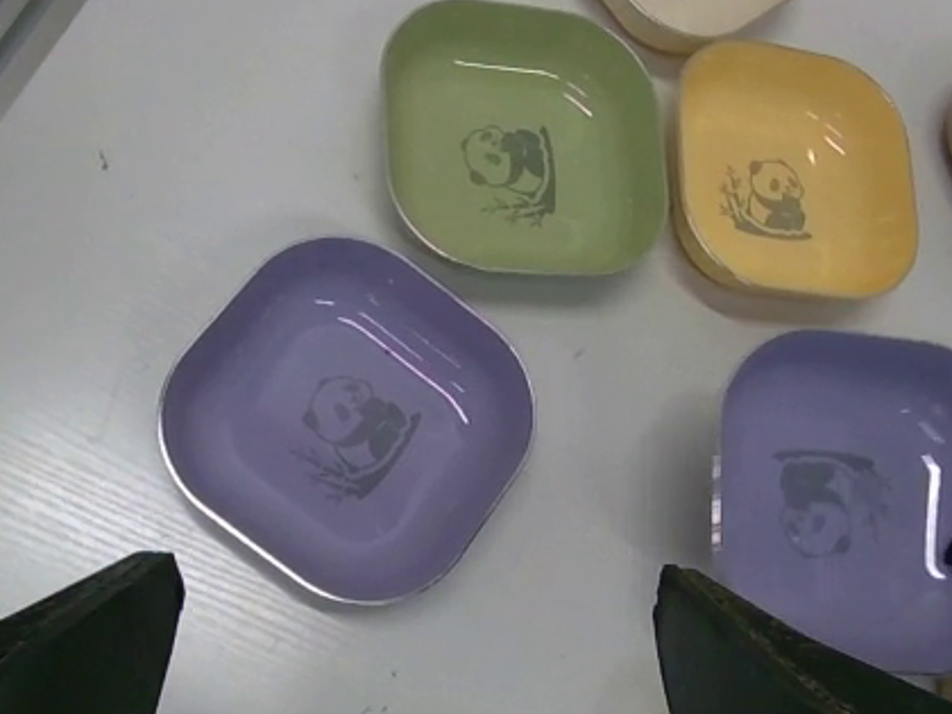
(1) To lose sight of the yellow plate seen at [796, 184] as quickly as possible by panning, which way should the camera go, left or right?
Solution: left
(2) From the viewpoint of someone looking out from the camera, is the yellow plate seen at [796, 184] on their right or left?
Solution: right
